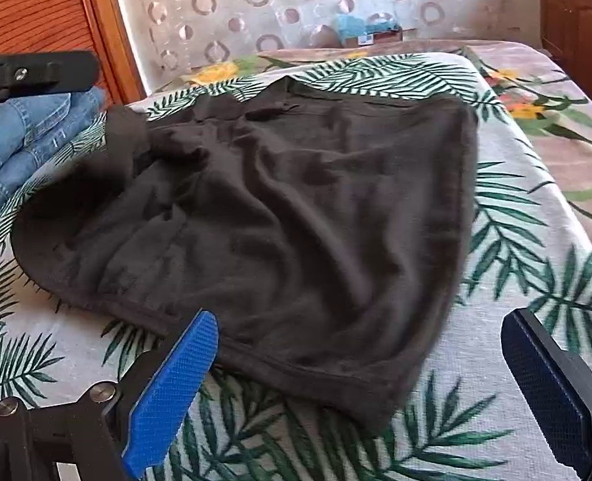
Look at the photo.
What's the distance from my viewpoint to point x=43, y=316?
The camera is 18.8cm from point x=43, y=316.

I need the actual distance from point x=301, y=444 to point x=173, y=12, not the on-screen one.
Straight line: 237.8cm.

Length of the straight line joining point x=60, y=7 and point x=43, y=316?
approx 128.3cm

